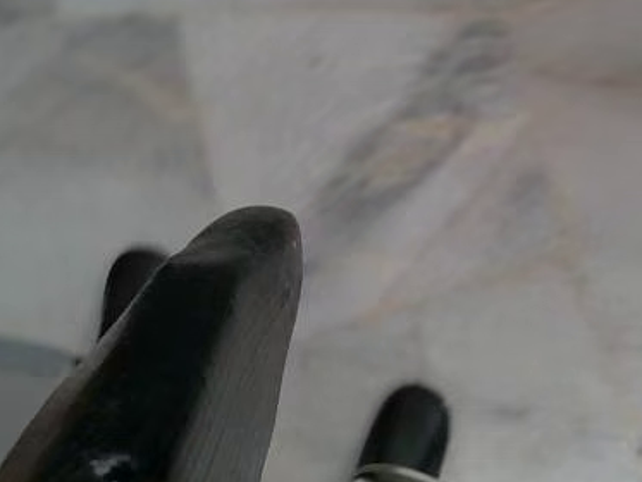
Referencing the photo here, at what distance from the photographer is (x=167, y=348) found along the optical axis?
65 mm

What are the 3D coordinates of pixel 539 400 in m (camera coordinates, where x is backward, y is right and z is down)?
(-0.643, 0.202, 0.147)

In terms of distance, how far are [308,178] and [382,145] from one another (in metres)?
0.079

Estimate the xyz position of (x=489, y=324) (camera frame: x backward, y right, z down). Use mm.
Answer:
(-652, 158, 78)

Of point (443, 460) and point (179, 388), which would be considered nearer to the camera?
point (179, 388)

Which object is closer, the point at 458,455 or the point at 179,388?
the point at 179,388

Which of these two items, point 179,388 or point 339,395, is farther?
point 339,395

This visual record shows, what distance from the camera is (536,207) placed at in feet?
2.138

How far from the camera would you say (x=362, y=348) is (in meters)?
0.668

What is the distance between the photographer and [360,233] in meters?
0.676

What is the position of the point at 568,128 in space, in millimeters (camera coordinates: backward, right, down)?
(-652, 240, -109)

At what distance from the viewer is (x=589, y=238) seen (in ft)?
2.108

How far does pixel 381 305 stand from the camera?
66.8cm

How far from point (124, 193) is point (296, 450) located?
0.984 feet

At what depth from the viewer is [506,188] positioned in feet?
2.154

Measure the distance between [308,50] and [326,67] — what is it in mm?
26

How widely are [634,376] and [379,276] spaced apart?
0.834 feet

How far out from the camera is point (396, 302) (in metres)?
0.666

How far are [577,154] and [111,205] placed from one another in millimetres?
462

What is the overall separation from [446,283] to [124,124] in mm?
363

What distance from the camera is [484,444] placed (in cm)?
64.9
